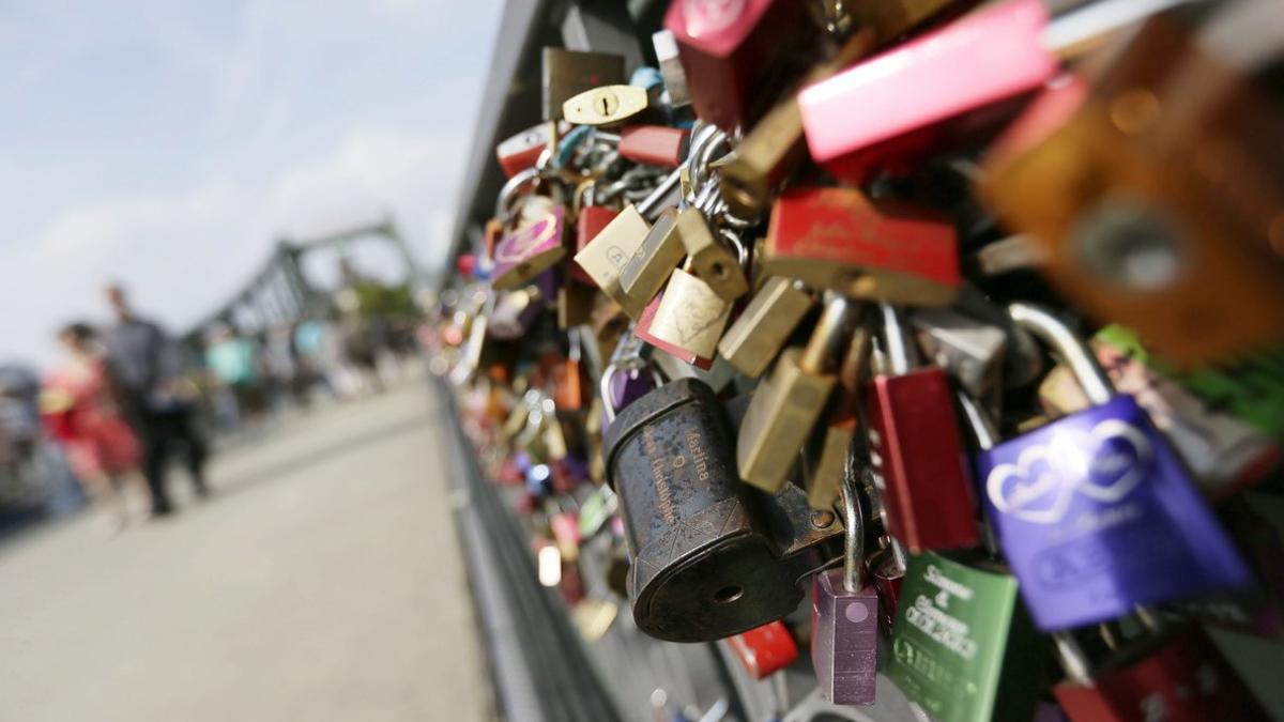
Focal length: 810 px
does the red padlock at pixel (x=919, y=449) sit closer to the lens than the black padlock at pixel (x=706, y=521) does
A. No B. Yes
B
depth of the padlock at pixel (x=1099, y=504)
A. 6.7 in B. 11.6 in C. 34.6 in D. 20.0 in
A
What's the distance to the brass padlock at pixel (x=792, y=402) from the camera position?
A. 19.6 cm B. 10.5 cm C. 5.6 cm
A
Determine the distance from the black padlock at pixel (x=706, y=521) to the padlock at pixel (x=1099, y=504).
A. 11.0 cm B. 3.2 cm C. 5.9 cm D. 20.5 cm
A
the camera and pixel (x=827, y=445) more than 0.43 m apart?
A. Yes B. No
B
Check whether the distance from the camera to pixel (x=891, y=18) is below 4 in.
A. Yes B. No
B
